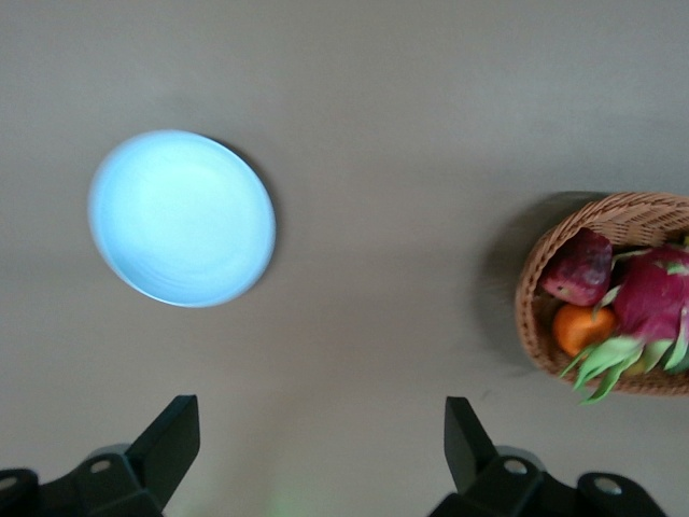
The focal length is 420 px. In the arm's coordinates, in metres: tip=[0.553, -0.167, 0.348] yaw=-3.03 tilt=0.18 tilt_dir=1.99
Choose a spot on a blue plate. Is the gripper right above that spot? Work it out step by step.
Blue plate: pixel (181, 219)
Going straight down, the gripper lands at: (322, 239)
Offset right in the picture ≈ -0.161 m
Offset up in the picture ≈ 0.031 m
Picture right, in the arm's axes = (cos(yaw), sin(yaw)) = (cos(-3.03), sin(-3.03)) = (-0.994, -0.111)
Picture up, in the arm's axes = (-sin(yaw), cos(yaw)) = (0.111, -0.994)
Move = offset right × picture right + offset up × picture up = -0.161 × (-0.994, -0.111) + 0.031 × (0.111, -0.994) = (0.163, -0.013) m
Goal = tip + move = (0.553, -0.167) + (0.163, -0.013) = (0.716, -0.180) m
Length of the move = √(0.163² + (-0.013)²) = 0.164 m
Lined up (within 0.02 m)? 0.164 ≥ 0.02, so no
